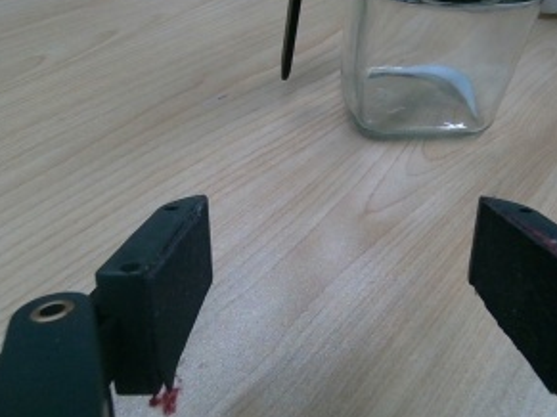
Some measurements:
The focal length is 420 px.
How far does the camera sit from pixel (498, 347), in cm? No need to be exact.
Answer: I'd say 13 cm.
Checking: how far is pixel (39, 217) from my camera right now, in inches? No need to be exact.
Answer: It's about 7 in away.
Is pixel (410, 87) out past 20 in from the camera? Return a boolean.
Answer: False
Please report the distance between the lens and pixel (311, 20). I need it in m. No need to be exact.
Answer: It's roughly 0.29 m from the lens.
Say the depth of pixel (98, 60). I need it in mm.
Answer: I'd say 252 mm.
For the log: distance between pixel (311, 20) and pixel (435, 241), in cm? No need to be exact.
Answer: ~20 cm
